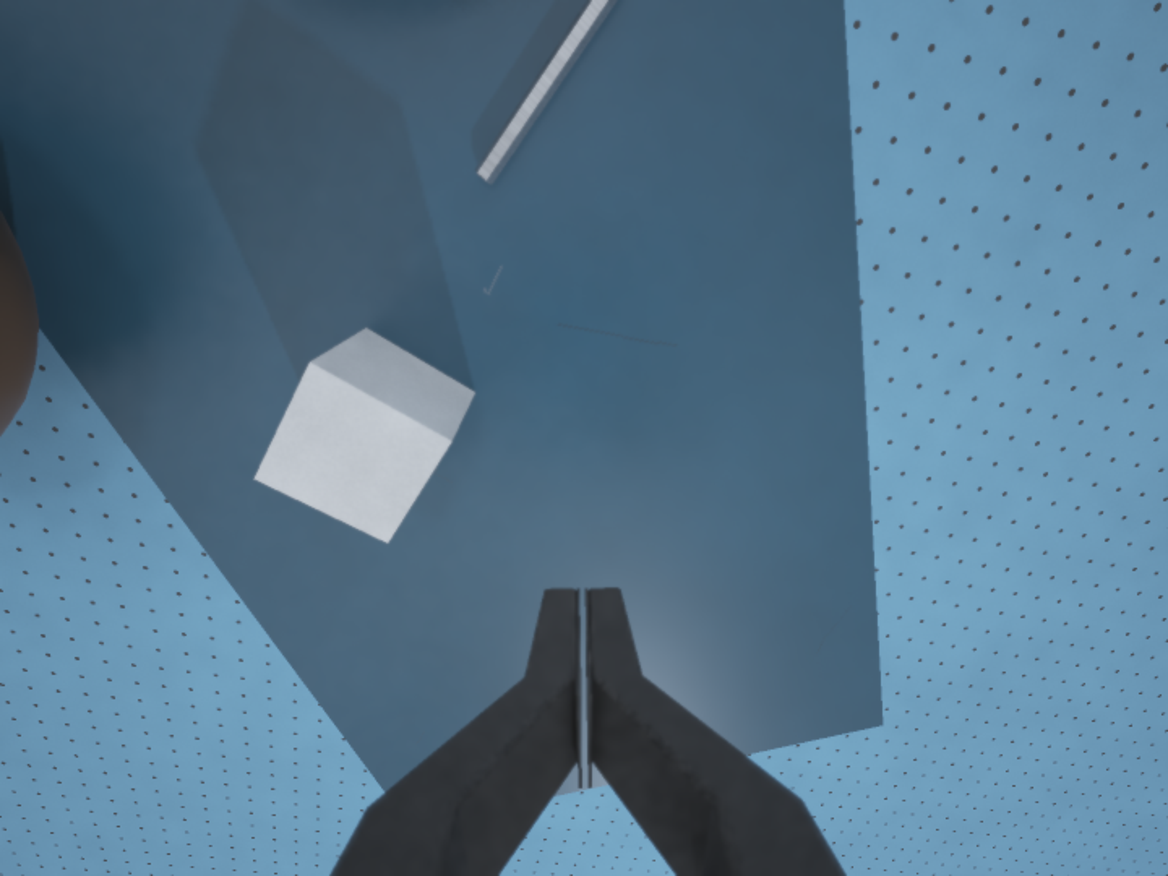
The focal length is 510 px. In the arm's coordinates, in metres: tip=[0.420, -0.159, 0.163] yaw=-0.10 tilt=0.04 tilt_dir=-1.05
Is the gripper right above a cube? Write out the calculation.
Cube: at (364, 433)
Where the gripper would land: (576, 483)
Offset right in the image ~ -0.050 m
Offset up in the image ~ 0.035 m
Image right, in the arm's axes = (cos(yaw), sin(yaw)) = (cos(-0.10), sin(-0.10)) = (0.995, -0.100)
Image up, in the arm's axes = (-sin(yaw), cos(yaw)) = (0.100, 0.995)
Move = offset right * image right + offset up * image up = -0.050 * (0.995, -0.100) + 0.035 * (0.100, 0.995) = (-0.046, 0.040) m
New position = tip + move = (0.420, -0.159) + (-0.046, 0.040) = (0.374, -0.119) m
Distance to move = sqrt((-0.046)**2 + 0.040**2) = 0.061 m
Lined up (within 0.02 m)? 0.061 >= 0.02, so no
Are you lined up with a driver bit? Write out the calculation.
Driver bit: at (544, 86)
Where the gripper would land: (576, 483)
Offset right in the image ~ -0.006 m
Offset up in the image ~ 0.108 m
Image right, in the arm's axes = (cos(yaw), sin(yaw)) = (cos(-0.10), sin(-0.10)) = (0.995, -0.100)
Image up, in the arm's axes = (-sin(yaw), cos(yaw)) = (0.100, 0.995)
Move = offset right * image right + offset up * image up = -0.006 * (0.995, -0.100) + 0.108 * (0.100, 0.995) = (0.005, 0.108) m
New position = tip + move = (0.420, -0.159) + (0.005, 0.108) = (0.425, -0.051) m
Distance to move = sqrt(0.005**2 + 0.108**2) = 0.108 m
Lined up (within 0.02 m)? 0.108 >= 0.02, so no
